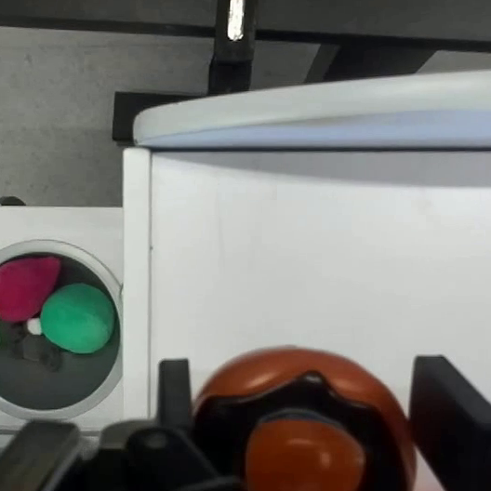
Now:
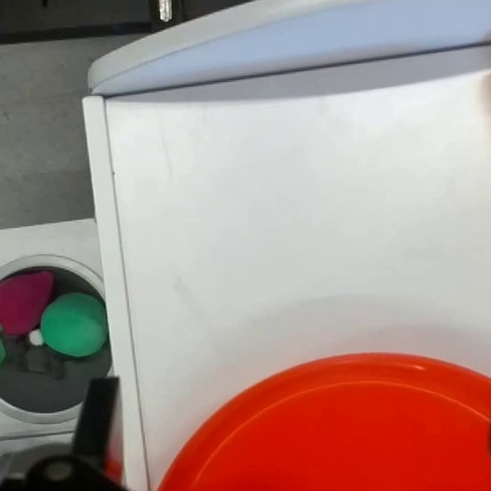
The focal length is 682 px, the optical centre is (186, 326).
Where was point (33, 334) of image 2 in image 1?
[32, 322]
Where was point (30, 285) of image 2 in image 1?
[34, 271]
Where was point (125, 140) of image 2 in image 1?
[170, 208]
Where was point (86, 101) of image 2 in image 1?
[128, 154]
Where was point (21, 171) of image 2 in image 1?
[39, 123]
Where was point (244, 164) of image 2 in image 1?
[314, 258]
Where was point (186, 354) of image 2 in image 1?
hidden
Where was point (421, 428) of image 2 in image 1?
out of view
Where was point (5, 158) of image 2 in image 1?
[23, 107]
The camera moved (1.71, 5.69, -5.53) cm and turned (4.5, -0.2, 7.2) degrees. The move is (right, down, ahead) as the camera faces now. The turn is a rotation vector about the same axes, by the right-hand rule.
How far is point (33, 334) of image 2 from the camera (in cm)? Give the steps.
Match in image 1: (32, 322)
Lens distortion: small
Without the rotation = (32, 322) rotated by (-4.5, 0.2, -7.2) degrees = (38, 395)
Disparity in y = 395 - 334 = 61 px
Pixels from centre = 395 - 326 = 69 px
Depth = (focal length · move down - pixels from centre · move ahead) / disparity = (682 · 5.69 - 69 · (-5.53)) / 61 = (3880.58 - (-381.57)) / 61 = 4262.15 / 61 = 69.9 cm
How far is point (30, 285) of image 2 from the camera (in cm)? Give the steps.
Match in image 1: (34, 271)
Lens distortion: small
Without the rotation = (34, 271) rotated by (-4.5, 0.2, -7.2) degrees = (34, 344)
Disparity in y = 344 - 285 = 59 px
Pixels from centre = 344 - 326 = 18 px
Depth = (focal length · move down - pixels from centre · move ahead) / disparity = (682 · 5.69 - 18 · (-5.53)) / 59 = (3880.58 - (-99.54)) / 59 = 3980.12 / 59 = 67.5 cm
